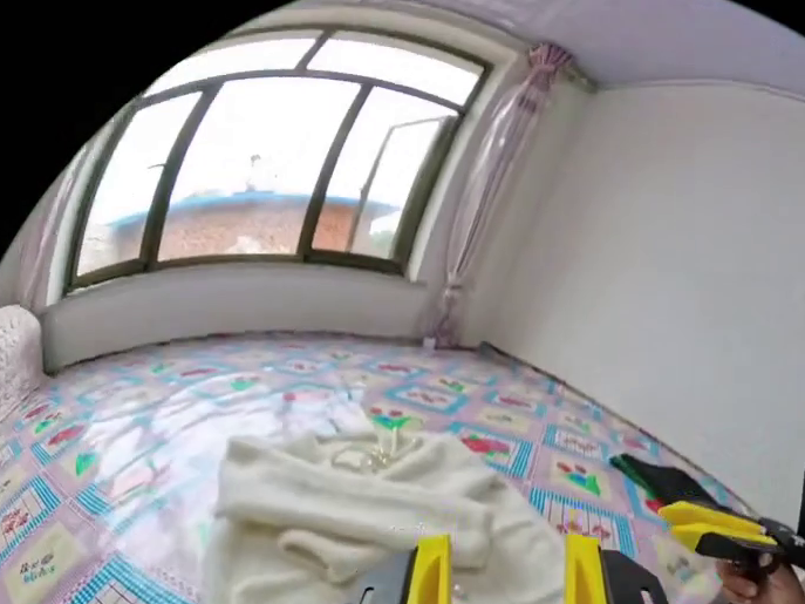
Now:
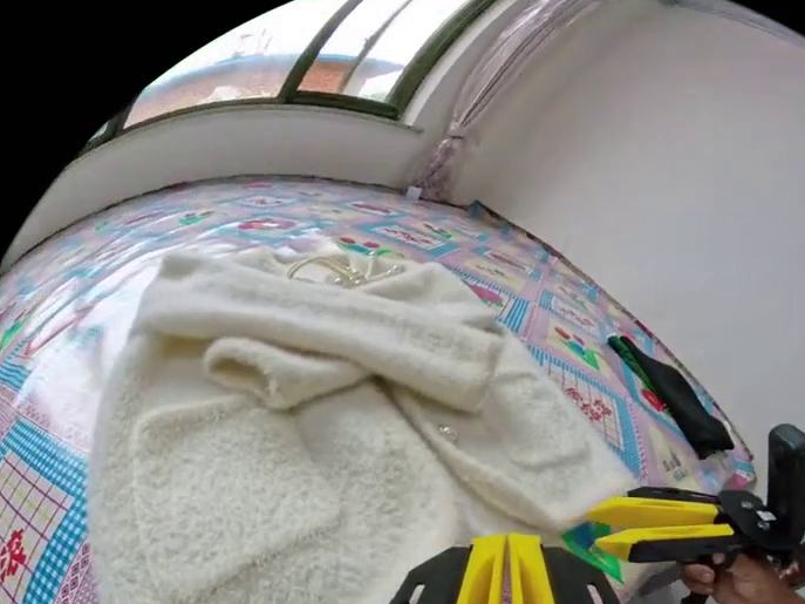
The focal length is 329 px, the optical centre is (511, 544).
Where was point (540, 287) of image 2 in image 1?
[545, 424]
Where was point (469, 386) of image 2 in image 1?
[471, 550]
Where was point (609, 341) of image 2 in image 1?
[611, 461]
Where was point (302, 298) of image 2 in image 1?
[343, 489]
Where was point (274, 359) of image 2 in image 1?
[330, 551]
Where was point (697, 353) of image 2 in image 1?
[699, 446]
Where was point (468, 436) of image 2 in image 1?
[475, 589]
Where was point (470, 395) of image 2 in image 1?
[474, 557]
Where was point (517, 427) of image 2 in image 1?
[516, 572]
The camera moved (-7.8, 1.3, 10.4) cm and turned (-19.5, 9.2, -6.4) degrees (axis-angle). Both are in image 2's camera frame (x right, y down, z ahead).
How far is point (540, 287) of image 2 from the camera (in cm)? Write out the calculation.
In image 1: (545, 424)
Lens distortion: too large to triangulate
Depth ≈ 93.4 cm
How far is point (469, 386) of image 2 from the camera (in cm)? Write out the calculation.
In image 1: (471, 550)
Lens distortion: too large to triangulate
Depth ≈ 34.1 cm
